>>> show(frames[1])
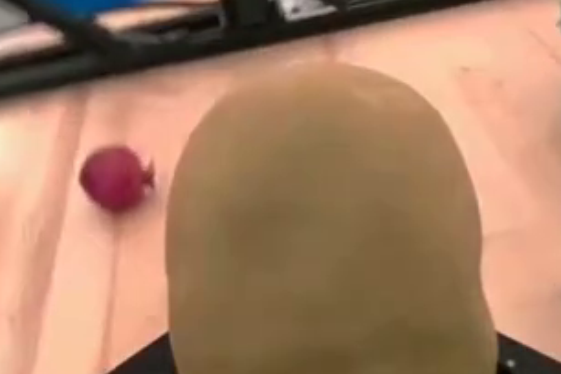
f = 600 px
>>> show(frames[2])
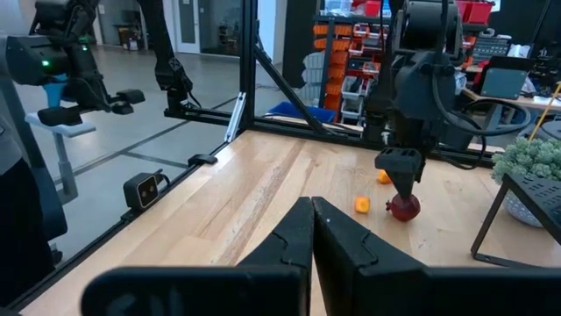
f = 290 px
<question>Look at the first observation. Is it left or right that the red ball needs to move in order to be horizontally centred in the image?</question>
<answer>right</answer>
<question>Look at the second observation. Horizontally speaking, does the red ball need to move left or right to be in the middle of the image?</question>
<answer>left</answer>
